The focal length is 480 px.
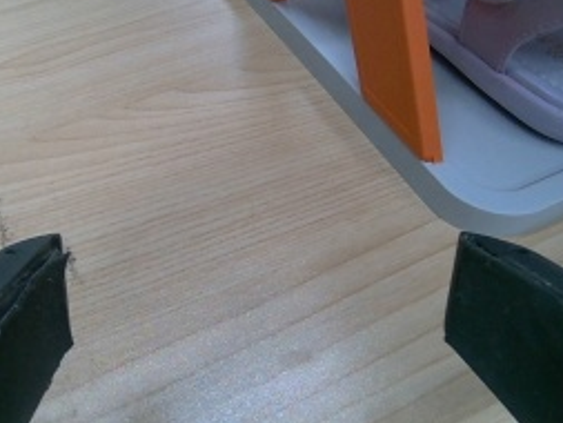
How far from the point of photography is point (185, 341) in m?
0.14

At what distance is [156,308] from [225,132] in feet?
0.26

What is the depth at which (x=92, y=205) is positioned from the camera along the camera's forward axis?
0.17 metres

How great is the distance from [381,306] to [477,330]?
0.06 m

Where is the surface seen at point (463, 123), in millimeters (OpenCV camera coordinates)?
(64, -31, 187)

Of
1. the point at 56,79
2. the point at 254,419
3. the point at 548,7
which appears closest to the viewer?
the point at 254,419

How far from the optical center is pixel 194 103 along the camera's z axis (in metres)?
0.20

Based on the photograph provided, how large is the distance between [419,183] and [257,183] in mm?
56

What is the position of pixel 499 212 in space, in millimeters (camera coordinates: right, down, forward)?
(67, 1, 163)

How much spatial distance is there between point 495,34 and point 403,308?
0.323 feet

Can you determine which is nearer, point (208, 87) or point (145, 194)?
point (145, 194)

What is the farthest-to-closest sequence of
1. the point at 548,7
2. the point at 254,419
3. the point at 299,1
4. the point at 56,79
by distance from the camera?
1. the point at 299,1
2. the point at 56,79
3. the point at 548,7
4. the point at 254,419

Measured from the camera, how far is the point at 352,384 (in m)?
0.14

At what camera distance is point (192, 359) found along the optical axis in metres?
0.14

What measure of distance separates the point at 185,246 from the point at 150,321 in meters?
0.03

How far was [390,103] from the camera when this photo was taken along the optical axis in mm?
175

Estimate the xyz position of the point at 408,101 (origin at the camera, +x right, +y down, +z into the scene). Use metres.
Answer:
(0.040, -0.035, 0.166)

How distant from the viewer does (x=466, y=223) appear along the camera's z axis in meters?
0.17

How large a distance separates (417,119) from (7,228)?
0.473 ft

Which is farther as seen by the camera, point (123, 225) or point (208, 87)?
point (208, 87)

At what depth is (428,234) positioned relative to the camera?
0.17 m

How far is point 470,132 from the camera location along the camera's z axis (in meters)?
0.18
